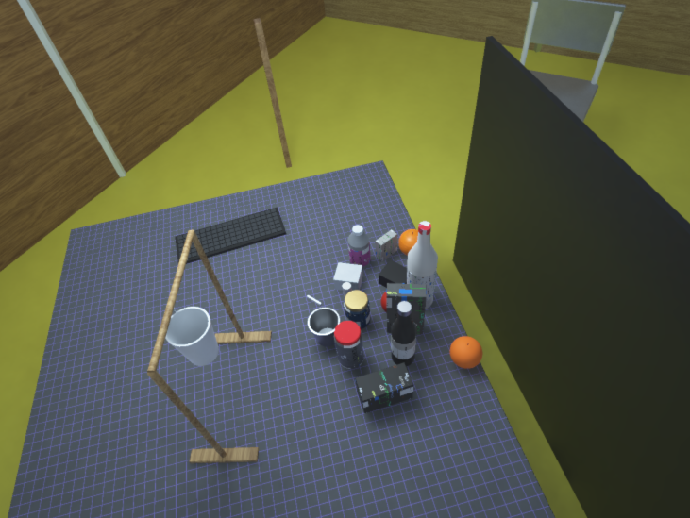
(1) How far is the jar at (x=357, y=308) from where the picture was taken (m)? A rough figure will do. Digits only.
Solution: 1.2
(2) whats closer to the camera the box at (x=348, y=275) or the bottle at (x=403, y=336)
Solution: bottle
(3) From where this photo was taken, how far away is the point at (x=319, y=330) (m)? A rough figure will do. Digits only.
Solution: 1.3
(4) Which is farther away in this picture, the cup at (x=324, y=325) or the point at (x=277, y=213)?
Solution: point at (x=277, y=213)
